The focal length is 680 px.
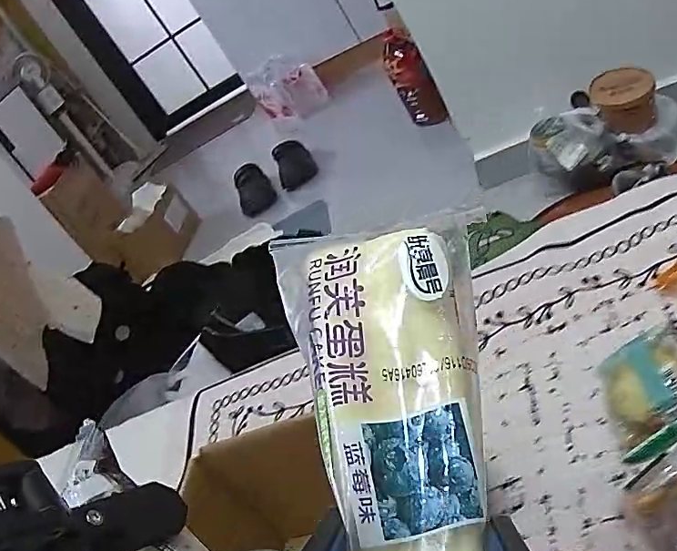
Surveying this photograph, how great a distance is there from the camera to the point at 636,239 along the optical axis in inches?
16.89

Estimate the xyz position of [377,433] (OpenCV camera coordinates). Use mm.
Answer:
(7, 30, 127)

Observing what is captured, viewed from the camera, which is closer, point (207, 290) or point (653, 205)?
point (653, 205)

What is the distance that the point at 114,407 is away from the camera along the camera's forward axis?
4.637ft

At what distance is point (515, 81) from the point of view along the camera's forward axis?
131.2 cm

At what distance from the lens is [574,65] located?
1.272 m

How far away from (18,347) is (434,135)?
111.3 centimetres

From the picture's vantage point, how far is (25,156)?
2.528 metres

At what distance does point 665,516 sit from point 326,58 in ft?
7.857

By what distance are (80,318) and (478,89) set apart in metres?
0.879

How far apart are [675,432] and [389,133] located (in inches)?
64.31

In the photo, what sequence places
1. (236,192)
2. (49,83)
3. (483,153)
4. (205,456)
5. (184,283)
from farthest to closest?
(49,83) → (236,192) → (184,283) → (483,153) → (205,456)

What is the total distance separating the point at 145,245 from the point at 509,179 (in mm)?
1055

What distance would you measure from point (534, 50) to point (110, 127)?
2.302m

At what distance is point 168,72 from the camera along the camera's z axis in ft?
9.909

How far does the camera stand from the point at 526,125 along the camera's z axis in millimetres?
1365

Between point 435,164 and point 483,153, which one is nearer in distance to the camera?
point 483,153

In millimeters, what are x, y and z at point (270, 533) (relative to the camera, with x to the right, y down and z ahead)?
(-45, 160, 405)

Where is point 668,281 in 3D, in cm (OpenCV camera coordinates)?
(19.7, 0.0, 37.4)

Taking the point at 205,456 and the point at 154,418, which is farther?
the point at 154,418

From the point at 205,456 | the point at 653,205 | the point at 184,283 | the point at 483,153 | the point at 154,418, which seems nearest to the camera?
the point at 205,456

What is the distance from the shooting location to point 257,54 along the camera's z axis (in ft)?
8.082

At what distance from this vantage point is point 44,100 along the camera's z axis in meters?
2.733
